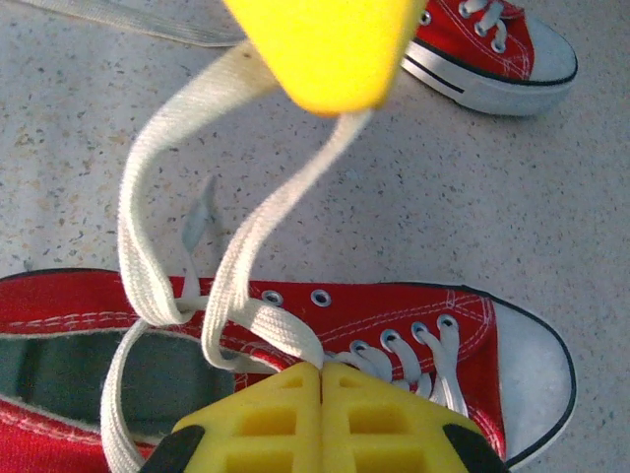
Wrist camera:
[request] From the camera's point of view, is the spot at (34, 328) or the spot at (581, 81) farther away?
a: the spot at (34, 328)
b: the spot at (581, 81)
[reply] b: the spot at (581, 81)
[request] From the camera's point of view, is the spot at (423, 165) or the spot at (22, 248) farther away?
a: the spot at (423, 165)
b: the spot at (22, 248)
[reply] a: the spot at (423, 165)
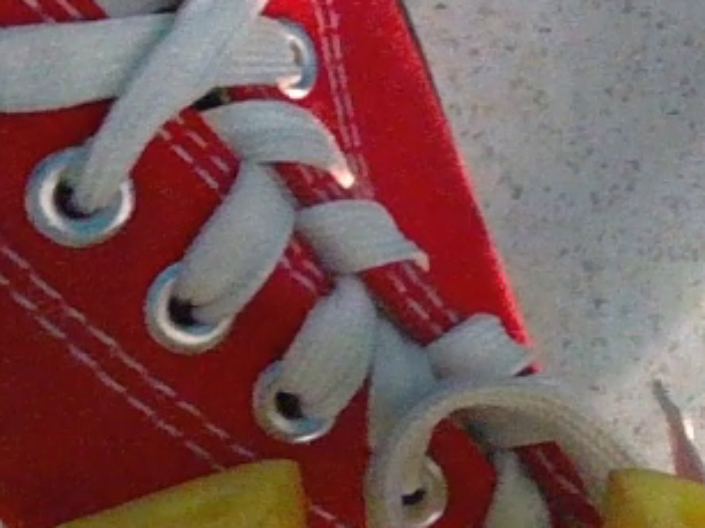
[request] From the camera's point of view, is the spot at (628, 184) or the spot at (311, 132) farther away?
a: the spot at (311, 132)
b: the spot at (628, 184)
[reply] b: the spot at (628, 184)
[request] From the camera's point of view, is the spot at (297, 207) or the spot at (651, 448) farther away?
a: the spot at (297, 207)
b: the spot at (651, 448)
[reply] b: the spot at (651, 448)
